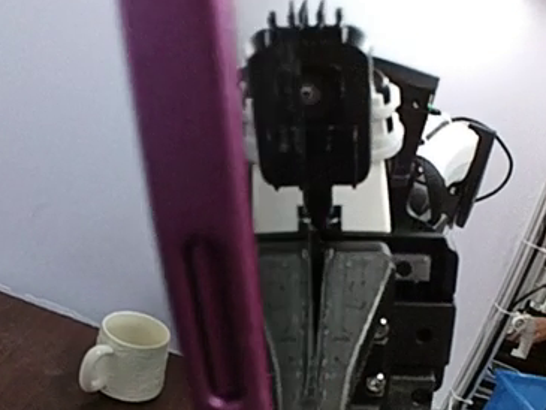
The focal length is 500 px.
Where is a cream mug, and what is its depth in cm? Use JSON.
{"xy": [123, 367], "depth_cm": 60.2}
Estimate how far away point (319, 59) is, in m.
0.127
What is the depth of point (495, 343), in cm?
75.7
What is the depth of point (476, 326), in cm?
77.0
